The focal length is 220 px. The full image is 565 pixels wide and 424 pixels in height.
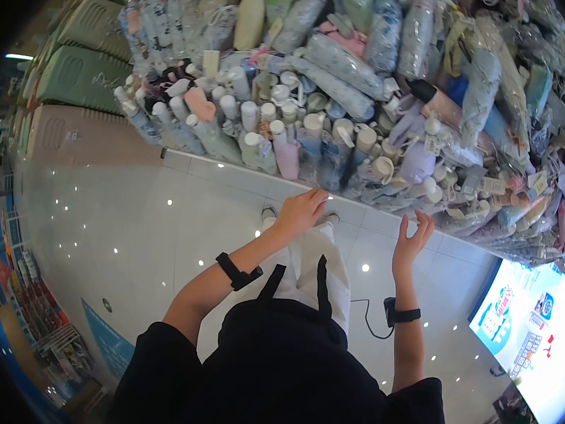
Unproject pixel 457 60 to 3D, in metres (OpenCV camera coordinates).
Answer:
(0.333, -0.302, 0.236)

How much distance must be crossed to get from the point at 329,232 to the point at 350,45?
1055mm

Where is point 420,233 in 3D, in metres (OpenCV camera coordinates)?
(0.274, 0.043, 0.368)

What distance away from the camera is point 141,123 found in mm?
580

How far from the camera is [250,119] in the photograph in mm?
439

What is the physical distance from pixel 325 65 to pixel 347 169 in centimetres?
28.8

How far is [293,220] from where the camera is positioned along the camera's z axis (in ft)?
1.283

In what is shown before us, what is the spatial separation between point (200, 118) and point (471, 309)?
2343 millimetres

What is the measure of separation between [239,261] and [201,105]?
34.5 centimetres

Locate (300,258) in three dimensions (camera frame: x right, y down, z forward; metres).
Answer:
(0.087, 0.236, 1.075)

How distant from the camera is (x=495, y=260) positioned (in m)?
1.078

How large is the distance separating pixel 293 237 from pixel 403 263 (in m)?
0.231

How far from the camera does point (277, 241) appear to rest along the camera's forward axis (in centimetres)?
38.8

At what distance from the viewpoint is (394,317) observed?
0.386m

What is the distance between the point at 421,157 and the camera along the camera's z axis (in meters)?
0.328

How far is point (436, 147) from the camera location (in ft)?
0.992

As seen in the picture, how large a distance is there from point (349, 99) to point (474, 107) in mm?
234

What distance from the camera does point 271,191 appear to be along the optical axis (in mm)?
1368
